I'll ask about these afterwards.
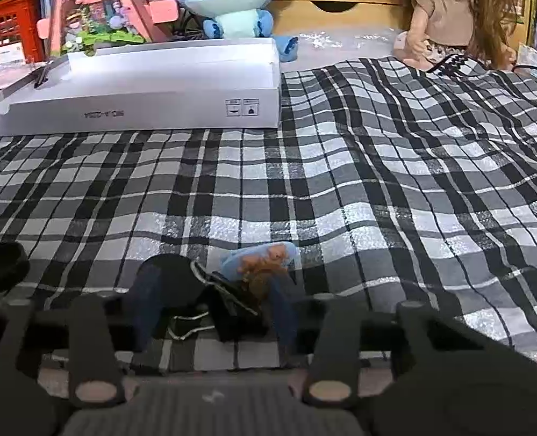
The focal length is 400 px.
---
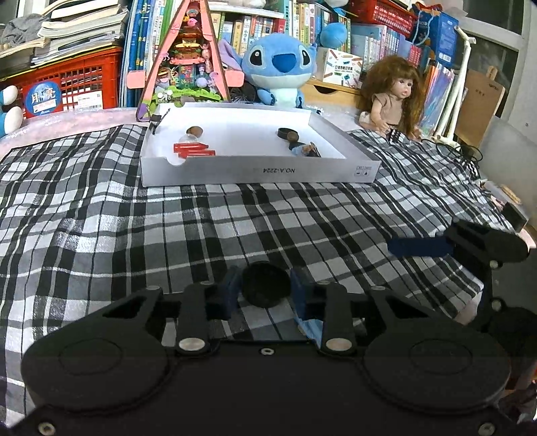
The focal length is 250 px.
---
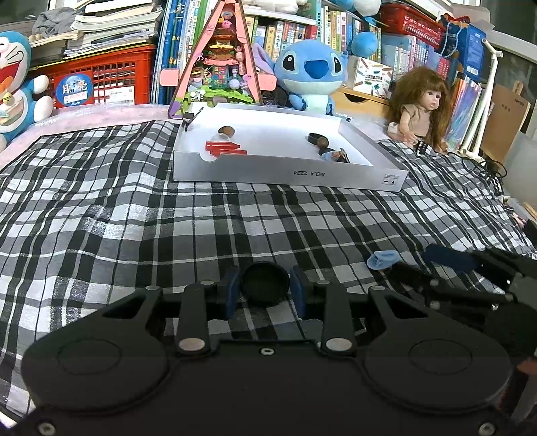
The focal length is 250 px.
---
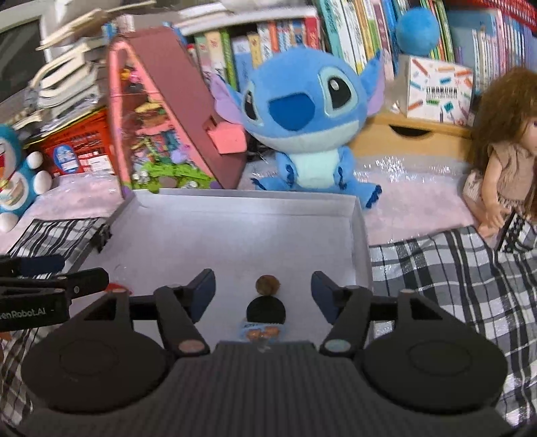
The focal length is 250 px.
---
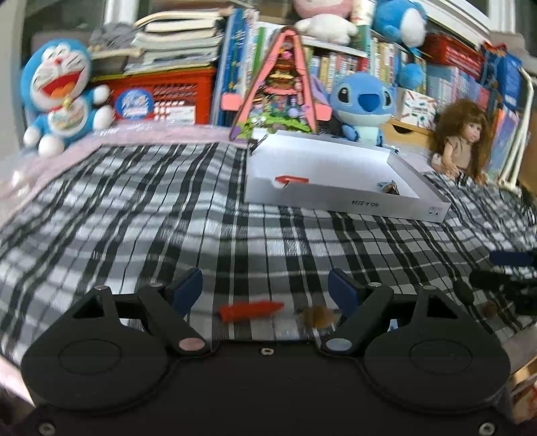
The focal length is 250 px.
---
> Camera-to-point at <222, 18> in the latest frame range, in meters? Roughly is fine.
About 0.44 m.
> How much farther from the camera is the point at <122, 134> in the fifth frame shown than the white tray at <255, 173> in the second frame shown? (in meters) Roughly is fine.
0.18 m.
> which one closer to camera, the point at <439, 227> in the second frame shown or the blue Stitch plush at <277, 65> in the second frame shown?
The point at <439, 227> in the second frame shown.
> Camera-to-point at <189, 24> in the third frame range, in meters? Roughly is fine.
About 0.41 m.
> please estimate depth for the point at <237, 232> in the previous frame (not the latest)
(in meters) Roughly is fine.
About 0.28 m.
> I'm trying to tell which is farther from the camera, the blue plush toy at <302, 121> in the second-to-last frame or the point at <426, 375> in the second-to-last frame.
The blue plush toy at <302, 121> in the second-to-last frame.
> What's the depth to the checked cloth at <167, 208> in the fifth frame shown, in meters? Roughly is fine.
About 0.27 m.
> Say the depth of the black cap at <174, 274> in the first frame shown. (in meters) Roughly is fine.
About 0.19 m.
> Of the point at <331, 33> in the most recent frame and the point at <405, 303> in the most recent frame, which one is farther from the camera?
The point at <331, 33> in the most recent frame.
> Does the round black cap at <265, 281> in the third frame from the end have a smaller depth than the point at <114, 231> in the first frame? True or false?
True.
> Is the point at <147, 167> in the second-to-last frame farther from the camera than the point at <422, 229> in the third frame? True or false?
True.
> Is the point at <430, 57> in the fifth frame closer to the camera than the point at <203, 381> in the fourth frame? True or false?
False.
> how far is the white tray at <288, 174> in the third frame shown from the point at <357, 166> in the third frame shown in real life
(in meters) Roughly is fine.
About 0.09 m.
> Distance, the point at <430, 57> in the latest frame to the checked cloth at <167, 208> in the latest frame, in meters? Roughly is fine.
About 0.85 m.
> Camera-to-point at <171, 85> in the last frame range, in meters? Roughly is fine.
About 0.49 m.
